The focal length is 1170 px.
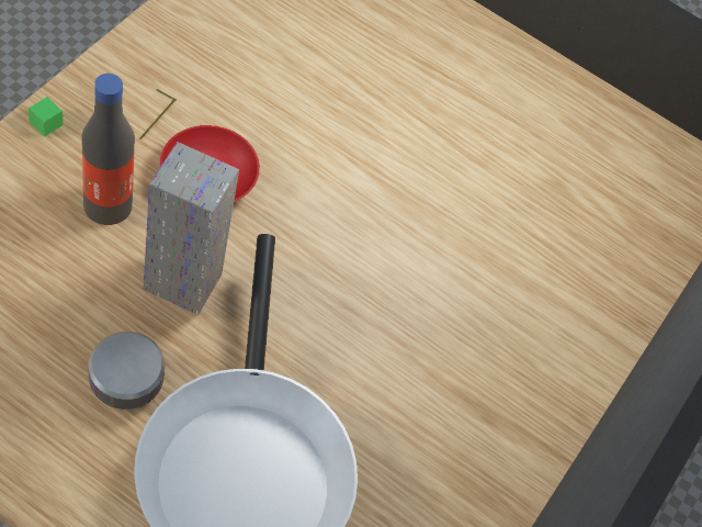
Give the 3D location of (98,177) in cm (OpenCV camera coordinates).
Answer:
(-29.3, -10.0, 135.3)

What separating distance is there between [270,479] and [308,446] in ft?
0.197

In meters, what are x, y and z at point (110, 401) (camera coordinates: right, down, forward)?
(-0.267, 0.153, 1.294)

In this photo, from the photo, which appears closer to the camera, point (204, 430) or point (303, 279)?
point (204, 430)

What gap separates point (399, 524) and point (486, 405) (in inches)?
7.38

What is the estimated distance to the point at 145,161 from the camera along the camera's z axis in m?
1.495

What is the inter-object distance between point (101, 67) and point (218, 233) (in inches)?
15.86

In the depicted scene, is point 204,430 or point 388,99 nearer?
point 204,430

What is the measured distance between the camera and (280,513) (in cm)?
127.7

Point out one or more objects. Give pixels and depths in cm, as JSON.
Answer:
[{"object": "box", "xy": [188, 226], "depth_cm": 124.9}, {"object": "pan", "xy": [246, 444], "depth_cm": 131.2}, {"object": "can", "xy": [126, 370], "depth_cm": 129.9}, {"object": "block", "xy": [45, 116], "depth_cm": 146.7}]

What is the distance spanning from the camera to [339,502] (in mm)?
1273

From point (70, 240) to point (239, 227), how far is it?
0.684ft

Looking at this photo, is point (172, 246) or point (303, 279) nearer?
point (172, 246)

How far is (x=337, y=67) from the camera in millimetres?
1636

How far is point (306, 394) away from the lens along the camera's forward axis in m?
1.317

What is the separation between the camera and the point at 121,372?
4.253ft

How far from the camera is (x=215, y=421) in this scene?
1320 millimetres

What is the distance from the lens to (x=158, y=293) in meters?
1.388
